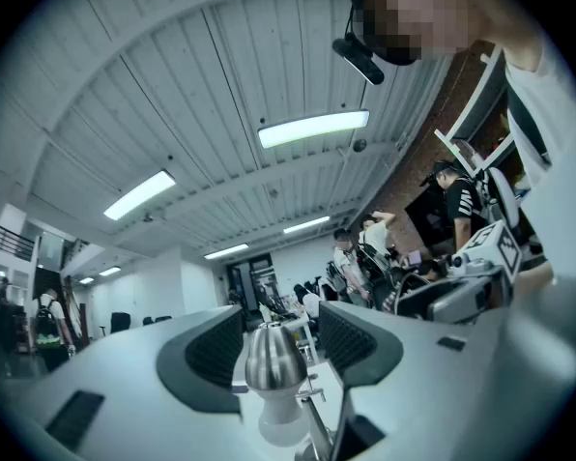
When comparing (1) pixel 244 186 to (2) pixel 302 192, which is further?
(2) pixel 302 192

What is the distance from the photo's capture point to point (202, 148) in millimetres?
1463

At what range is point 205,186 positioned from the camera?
200.1cm

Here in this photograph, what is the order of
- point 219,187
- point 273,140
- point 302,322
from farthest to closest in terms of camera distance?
point 219,187
point 302,322
point 273,140

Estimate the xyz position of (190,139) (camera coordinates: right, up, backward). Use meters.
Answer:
(-1.083, 1.036, -1.302)

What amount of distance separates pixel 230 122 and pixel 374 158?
9.193 ft

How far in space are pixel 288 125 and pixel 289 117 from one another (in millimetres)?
435

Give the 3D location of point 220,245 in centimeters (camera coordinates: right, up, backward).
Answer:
(-182.7, -42.0, -373.3)

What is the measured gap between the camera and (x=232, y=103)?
115.0 centimetres

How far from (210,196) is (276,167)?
109.9cm

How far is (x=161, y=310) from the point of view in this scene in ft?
7.915

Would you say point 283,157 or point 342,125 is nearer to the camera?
point 342,125

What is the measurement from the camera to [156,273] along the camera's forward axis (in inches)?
107.07

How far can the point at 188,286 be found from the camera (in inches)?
113.36

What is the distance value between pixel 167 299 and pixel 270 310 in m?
2.635

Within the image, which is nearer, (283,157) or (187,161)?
(187,161)

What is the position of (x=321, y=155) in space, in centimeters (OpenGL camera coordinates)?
(55.3, 123.8, -222.6)

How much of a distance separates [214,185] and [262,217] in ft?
5.141

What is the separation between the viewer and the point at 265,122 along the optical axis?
1.471 m

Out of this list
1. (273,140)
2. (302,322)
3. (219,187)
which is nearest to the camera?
(273,140)

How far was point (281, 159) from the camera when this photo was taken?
211.0 centimetres

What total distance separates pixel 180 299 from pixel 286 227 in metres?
3.112

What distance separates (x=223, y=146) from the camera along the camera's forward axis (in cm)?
156.3
